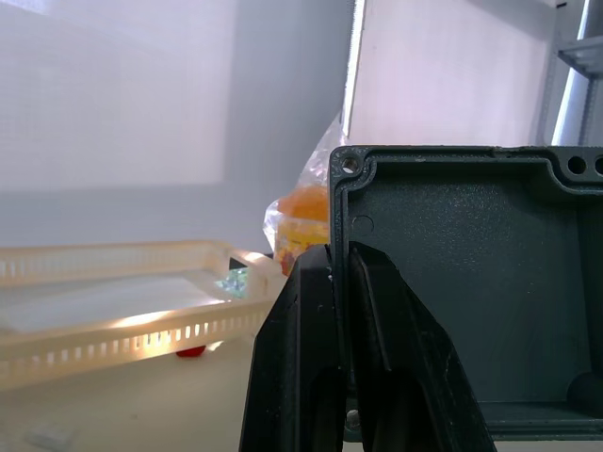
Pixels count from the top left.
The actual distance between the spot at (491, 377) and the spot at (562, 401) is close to 0.9 inches.
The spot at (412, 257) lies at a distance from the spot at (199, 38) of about 29.5 inches.
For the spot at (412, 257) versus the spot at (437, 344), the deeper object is the spot at (412, 257).
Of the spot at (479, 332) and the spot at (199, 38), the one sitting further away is the spot at (199, 38).
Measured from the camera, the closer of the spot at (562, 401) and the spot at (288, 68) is the spot at (562, 401).
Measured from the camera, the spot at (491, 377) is 4.1 inches away.
